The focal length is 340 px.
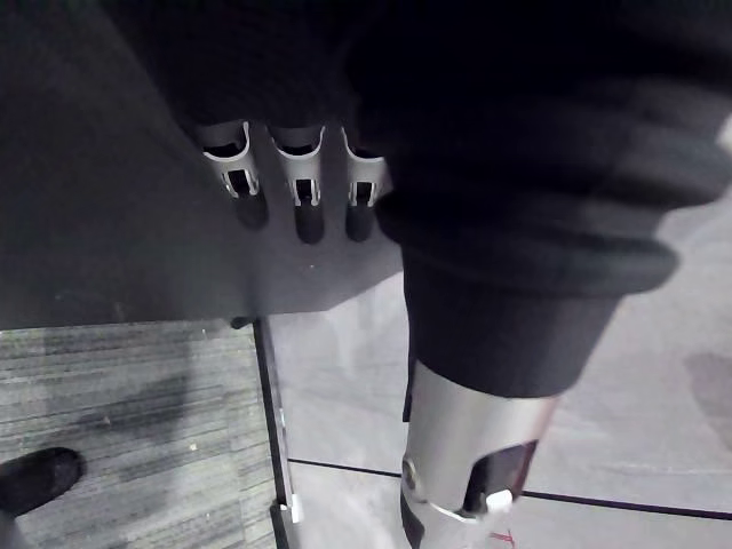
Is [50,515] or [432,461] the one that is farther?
[50,515]

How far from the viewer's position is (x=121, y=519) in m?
0.530

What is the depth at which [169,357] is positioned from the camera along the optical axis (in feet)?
2.086

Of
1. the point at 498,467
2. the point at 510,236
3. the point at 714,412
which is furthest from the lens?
the point at 714,412

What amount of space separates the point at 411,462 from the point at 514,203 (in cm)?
6.6

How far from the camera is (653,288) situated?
56 millimetres

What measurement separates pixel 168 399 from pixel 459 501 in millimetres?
681

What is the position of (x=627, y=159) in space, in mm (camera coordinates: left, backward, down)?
(-30, -41, -15)

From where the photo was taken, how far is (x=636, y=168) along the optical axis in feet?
0.135

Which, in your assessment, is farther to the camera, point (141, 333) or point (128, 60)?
point (141, 333)

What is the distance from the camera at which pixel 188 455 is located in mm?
614

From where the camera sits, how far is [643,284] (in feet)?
0.170

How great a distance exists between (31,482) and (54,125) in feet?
1.871

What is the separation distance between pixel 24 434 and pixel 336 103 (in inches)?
27.25

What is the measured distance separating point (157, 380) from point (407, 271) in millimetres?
694

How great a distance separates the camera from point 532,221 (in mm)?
46

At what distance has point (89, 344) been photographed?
558mm

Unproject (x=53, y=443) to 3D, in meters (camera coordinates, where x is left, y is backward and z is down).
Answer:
(0.469, -0.499, 0.229)

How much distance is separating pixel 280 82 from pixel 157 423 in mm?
703

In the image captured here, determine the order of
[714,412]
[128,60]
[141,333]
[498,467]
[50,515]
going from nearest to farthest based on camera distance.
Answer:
[498,467] → [128,60] → [714,412] → [50,515] → [141,333]

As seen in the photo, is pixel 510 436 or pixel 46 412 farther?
pixel 46 412

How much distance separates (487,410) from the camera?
0.062m

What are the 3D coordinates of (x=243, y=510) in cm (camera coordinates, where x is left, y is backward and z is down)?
(24.9, -65.2, 42.3)
